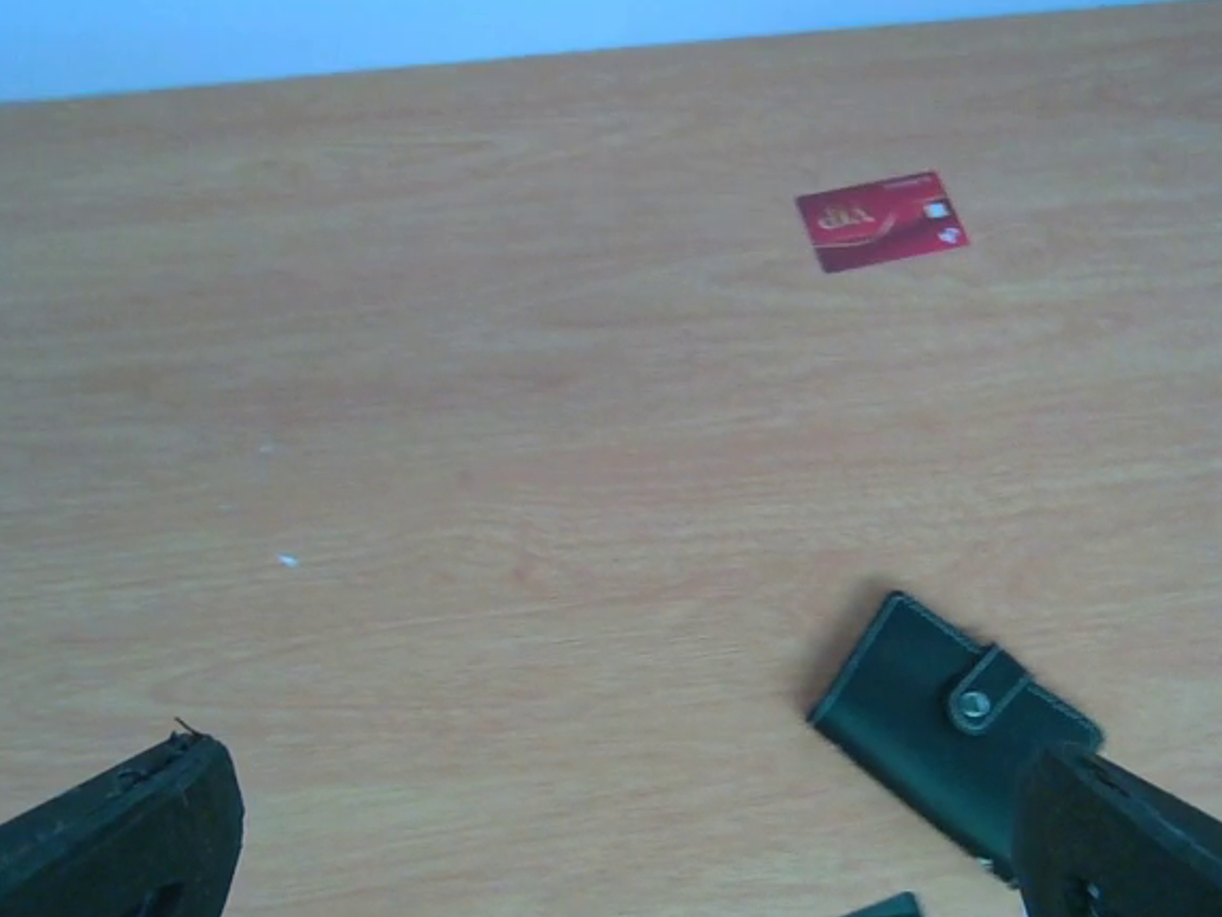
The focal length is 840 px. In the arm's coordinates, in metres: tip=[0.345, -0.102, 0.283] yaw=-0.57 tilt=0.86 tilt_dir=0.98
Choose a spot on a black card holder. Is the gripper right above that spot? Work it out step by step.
Black card holder: at (937, 713)
Where the gripper would land: (615, 832)
Error right in the image ~ 0.133 m
Error up in the image ~ 0.048 m
Image right, in the arm's axes = (cos(yaw), sin(yaw)) = (cos(-0.57), sin(-0.57)) = (0.842, -0.540)
Image up, in the arm's axes = (-sin(yaw), cos(yaw)) = (0.540, 0.842)
Move = error right * image right + error up * image up = 0.133 * (0.842, -0.540) + 0.048 * (0.540, 0.842) = (0.138, -0.031) m
Goal = tip + move = (0.345, -0.102) + (0.138, -0.031) = (0.483, -0.133) m
Length of the move = sqrt(0.138**2 + (-0.031)**2) = 0.141 m
Lined up (within 0.02 m)? 0.141 >= 0.02, so no
